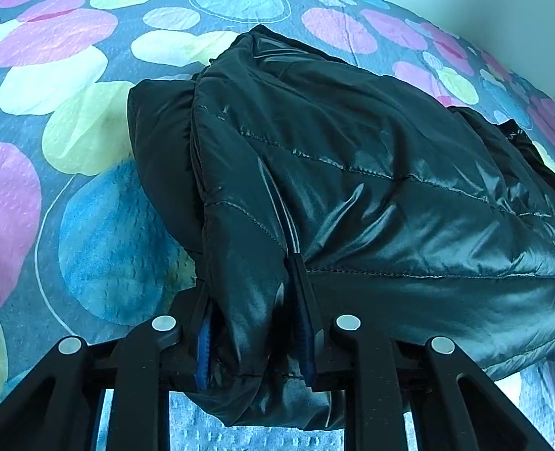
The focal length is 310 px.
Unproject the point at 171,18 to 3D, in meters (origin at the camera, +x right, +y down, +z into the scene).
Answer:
(-0.133, -0.260, 0.315)

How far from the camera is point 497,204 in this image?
169 mm

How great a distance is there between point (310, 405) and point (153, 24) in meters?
0.396

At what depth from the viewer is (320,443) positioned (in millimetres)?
126

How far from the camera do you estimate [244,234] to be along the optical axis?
0.106 meters

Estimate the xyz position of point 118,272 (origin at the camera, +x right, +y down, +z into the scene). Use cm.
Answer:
(-8.2, 2.7, 14.6)

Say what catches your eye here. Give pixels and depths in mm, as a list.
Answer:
- black jacket (359, 185): 139 mm

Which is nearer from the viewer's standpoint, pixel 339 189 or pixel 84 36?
pixel 339 189

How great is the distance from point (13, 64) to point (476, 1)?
3.333 ft

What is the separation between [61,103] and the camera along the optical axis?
0.197 m

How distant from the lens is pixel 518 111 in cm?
50.2

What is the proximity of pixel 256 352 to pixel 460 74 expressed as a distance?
2.044 feet

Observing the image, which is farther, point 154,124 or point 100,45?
point 100,45

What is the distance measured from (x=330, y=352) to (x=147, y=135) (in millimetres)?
131

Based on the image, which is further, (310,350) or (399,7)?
(399,7)

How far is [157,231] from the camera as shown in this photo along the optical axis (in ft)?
0.543

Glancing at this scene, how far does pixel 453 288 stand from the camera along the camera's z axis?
0.440 feet

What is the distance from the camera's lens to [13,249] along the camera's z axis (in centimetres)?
13.2
